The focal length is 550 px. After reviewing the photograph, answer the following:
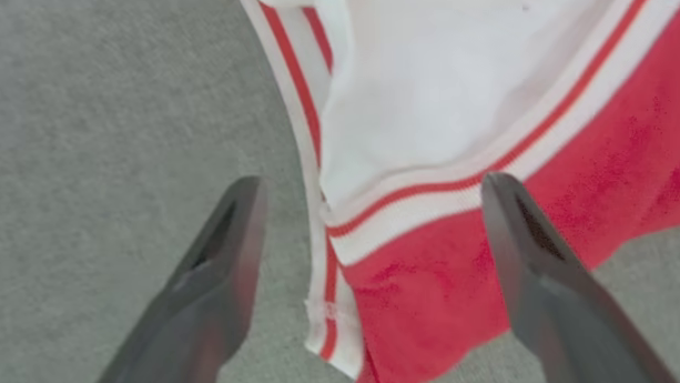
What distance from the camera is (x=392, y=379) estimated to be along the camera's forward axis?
0.17m

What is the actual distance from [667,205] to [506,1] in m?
0.08

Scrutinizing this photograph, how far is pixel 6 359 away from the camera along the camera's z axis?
180 millimetres

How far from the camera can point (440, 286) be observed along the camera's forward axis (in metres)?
0.16

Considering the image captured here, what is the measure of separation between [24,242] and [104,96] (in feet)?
0.17

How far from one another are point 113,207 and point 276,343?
0.07 m

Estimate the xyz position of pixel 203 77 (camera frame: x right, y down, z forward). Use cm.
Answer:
(-4.1, -3.5, 16.3)

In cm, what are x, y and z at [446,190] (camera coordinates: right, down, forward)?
(3.1, 0.0, 15.7)

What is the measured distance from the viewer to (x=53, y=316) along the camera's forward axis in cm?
17.6

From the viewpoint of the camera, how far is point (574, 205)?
0.16 m

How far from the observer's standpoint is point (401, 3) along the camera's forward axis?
14.5 cm

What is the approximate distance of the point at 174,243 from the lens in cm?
17.1

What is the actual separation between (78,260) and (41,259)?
0.037 feet

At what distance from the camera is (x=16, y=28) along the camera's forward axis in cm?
16.5

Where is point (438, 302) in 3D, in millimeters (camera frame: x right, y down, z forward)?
(29, 32, 164)

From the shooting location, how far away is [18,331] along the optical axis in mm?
178

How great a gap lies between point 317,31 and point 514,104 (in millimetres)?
61

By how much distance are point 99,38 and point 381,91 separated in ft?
0.29
